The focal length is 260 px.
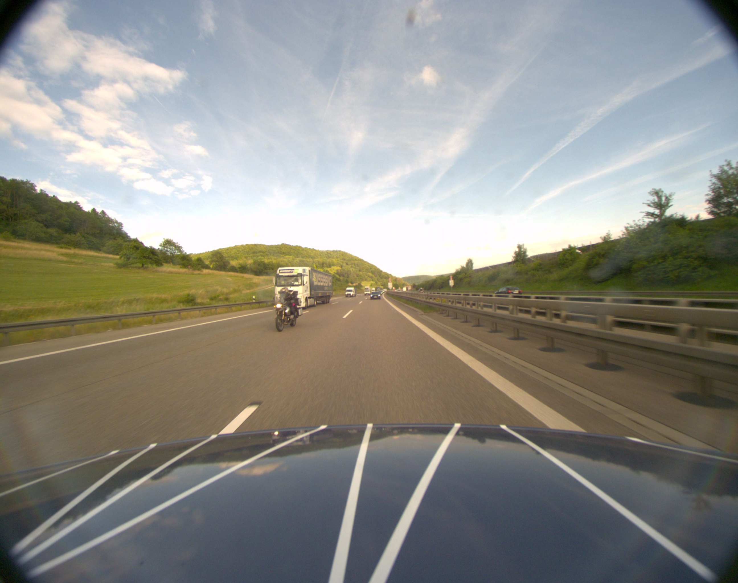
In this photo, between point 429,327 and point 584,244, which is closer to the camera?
point 429,327

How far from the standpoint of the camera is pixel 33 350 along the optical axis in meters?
8.57

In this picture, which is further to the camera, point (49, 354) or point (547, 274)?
point (547, 274)

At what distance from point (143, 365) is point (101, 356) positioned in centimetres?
246

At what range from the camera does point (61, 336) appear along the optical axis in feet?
36.3

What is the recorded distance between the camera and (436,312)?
53.6 feet

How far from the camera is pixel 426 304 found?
17.3 m

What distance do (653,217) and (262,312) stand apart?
4375 cm

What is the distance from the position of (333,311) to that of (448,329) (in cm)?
1189

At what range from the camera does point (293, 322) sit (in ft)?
35.7

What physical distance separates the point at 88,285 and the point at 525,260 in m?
78.4

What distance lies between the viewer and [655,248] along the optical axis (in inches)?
943

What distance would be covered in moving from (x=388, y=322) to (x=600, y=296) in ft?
82.8

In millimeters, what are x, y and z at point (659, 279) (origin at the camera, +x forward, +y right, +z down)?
(24505, 27370, -1378)

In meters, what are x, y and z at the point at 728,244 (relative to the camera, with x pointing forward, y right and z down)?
(20.13, 27.84, -3.88)

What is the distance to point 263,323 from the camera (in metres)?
14.0

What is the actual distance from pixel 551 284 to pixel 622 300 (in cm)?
1866

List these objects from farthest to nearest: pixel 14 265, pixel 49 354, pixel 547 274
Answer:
1. pixel 14 265
2. pixel 547 274
3. pixel 49 354

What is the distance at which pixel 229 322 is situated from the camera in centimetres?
1507

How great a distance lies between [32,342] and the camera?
32.3 feet

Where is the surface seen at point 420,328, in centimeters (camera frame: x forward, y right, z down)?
(1074, 208, 142)

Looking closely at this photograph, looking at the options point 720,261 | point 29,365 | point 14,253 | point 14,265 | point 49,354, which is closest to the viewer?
point 29,365
